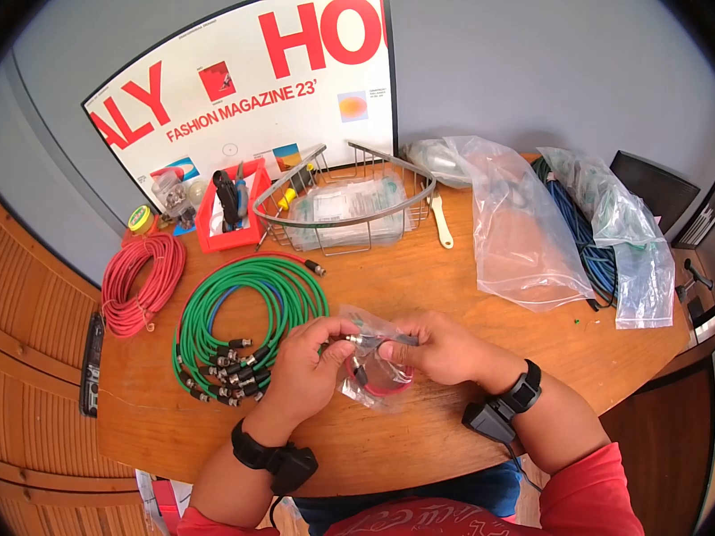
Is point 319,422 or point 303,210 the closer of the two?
point 319,422

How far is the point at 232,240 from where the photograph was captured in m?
0.455

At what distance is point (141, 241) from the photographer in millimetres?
467

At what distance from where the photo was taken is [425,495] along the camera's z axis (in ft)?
1.165

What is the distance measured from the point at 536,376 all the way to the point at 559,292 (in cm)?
20.2

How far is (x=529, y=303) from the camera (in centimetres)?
36.4

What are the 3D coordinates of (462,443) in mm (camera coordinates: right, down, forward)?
(138, 222, 280)

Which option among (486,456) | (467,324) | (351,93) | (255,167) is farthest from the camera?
(255,167)

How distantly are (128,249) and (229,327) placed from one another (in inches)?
13.50

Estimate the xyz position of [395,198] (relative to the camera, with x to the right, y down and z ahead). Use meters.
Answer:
(0.066, -0.121, 0.464)

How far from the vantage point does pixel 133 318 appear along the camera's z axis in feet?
1.259

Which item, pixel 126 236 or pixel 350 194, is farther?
pixel 126 236

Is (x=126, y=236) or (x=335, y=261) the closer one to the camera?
(x=335, y=261)

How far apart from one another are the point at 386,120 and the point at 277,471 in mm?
583

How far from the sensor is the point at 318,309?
392 mm

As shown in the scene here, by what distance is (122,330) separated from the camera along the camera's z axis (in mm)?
403

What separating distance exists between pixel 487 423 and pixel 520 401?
43 mm

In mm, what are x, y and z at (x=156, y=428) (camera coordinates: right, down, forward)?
(-353, 273, 319)

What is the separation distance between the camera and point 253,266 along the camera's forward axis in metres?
0.445

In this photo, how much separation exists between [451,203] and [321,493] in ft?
1.694

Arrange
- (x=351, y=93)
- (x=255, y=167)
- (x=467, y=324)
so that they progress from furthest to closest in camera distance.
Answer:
(x=255, y=167) > (x=351, y=93) > (x=467, y=324)

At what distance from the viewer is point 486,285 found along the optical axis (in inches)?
13.52

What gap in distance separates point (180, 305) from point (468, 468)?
0.554 metres
